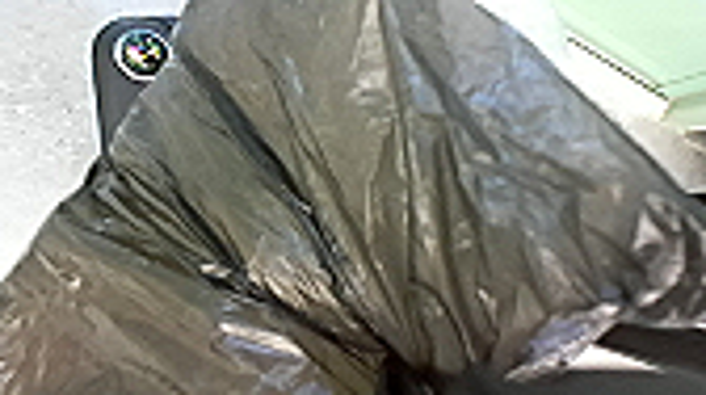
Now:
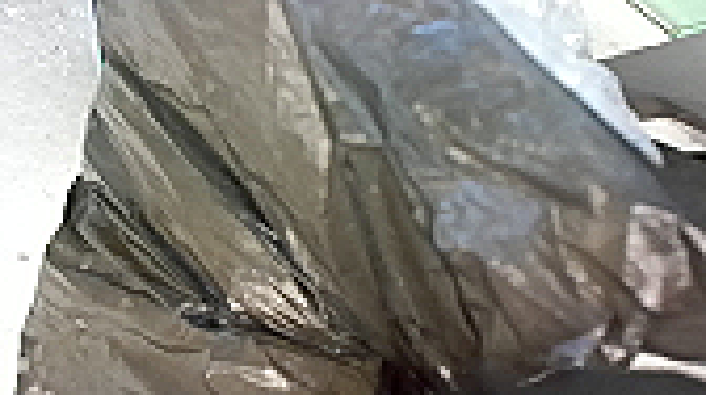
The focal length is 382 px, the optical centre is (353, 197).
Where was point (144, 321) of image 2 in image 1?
[167, 283]
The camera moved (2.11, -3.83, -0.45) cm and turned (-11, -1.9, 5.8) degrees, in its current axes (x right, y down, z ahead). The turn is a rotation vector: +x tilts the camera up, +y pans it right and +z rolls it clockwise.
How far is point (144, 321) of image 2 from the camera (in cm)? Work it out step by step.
Same point in image 1: (167, 283)
Lens distortion: small
Without the rotation = (167, 283) rotated by (11, 1.9, -5.8) degrees = (193, 224)
Disparity in y = 224 − 321 = -97 px
Pixels from centre = 224 − 197 = 27 px
Depth = (focal length × move down − pixels from centre × move ahead) / disparity = (382 × (-3.83) − 27 × (-0.45)) / (-97) = (-1463.06 − (-12.15)) / (-97) = -1450.91 / (-97) = 15.0 cm
